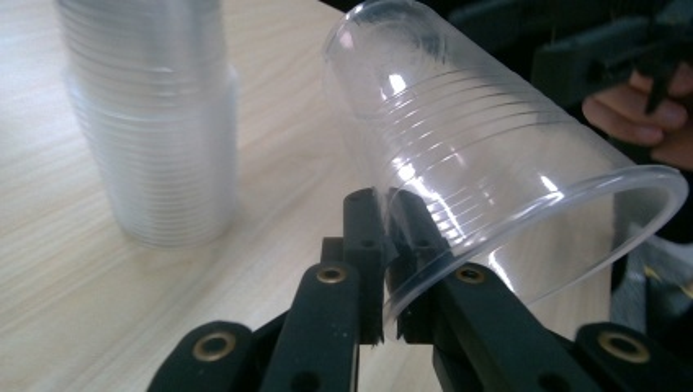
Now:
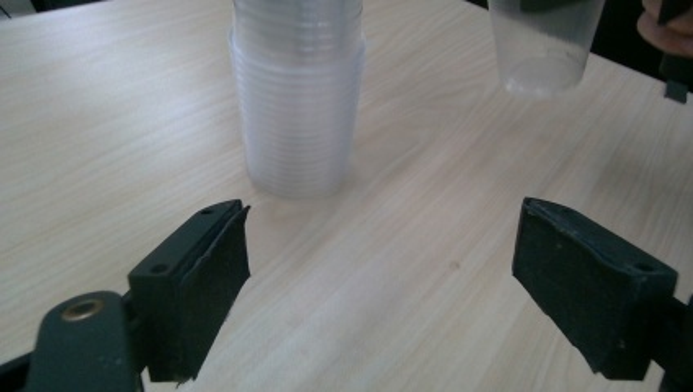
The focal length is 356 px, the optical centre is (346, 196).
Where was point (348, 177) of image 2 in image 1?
[238, 217]
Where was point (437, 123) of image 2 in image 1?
[333, 153]
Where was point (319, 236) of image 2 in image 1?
[201, 288]
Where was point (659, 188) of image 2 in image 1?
hidden
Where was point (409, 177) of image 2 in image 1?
[303, 213]
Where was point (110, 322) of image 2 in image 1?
on the gripper
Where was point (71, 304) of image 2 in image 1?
on the gripper
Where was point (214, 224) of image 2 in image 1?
on the gripper
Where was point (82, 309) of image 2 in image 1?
on the gripper
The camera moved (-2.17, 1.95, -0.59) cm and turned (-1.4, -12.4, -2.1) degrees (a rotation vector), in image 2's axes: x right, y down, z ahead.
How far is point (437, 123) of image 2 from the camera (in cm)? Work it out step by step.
Same point in image 1: (333, 153)
Lens distortion: small
Corrected for the turn = (333, 153) rotated by (1.4, 12.4, 2.1) degrees = (413, 144)
Disparity in x = 413 - 437 = -24 px
Pixels from centre = 413 - 346 = 67 px
Depth = (focal length * move right - pixels from centre * move ahead) / disparity = (356 * (-2.17) - 67 * (-0.59)) / (-24) = (-772.52 - (-39.53)) / (-24) = -732.99 / (-24) = 30.5 cm
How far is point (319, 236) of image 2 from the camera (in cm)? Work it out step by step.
Same point in image 1: (201, 288)
Lens distortion: small
Corrected for the turn = (201, 288) rotated by (1.4, 12.4, 2.1) degrees = (282, 270)
Disparity in x = 282 - 319 = -37 px
Pixels from centre = 282 - 346 = -64 px
Depth = (focal length * move right - pixels from centre * move ahead) / disparity = (356 * (-2.17) - (-64) * (-0.59)) / (-37) = (-772.52 - 37.76) / (-37) = -810.28 / (-37) = 21.9 cm
